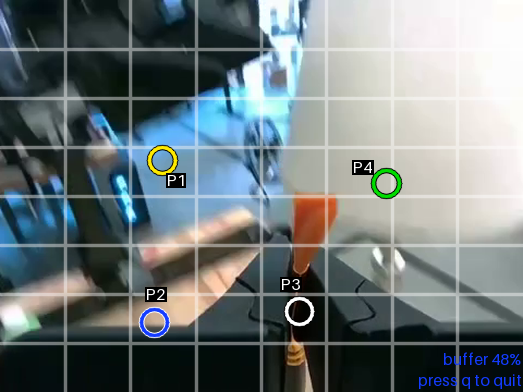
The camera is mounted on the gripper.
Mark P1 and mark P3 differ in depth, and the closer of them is mark P3.
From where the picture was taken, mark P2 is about 699 mm away.
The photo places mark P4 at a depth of 263 mm.
